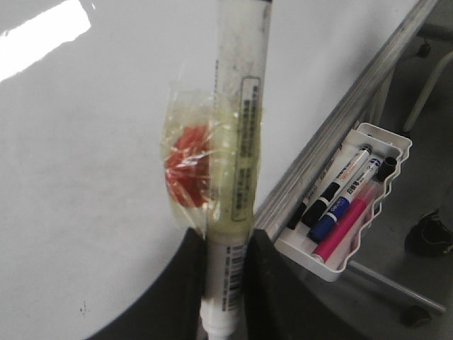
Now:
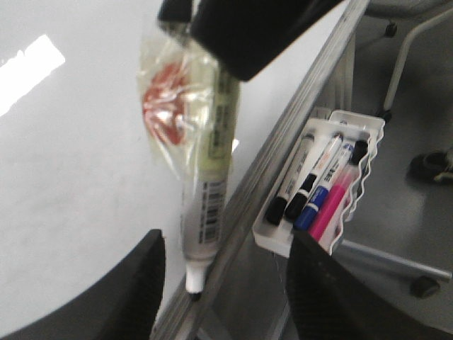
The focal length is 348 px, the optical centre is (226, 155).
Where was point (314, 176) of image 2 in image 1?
[337, 186]
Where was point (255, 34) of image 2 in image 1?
moved
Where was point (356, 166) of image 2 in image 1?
[381, 182]
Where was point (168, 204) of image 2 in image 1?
hidden
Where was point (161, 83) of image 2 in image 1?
moved
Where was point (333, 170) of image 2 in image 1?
[357, 183]
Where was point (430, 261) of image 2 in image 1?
[426, 289]
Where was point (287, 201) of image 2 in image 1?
[306, 207]
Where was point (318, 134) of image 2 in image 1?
[346, 143]
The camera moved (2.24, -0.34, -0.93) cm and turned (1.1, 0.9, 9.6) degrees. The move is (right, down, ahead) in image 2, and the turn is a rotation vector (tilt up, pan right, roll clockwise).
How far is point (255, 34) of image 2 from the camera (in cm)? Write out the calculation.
In image 1: it moved, so can't triangulate
Depth by eye ≈ 7.7 cm
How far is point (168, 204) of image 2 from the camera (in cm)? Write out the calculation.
In image 1: hidden, so can't triangulate
Depth by eye ≈ 19.8 cm
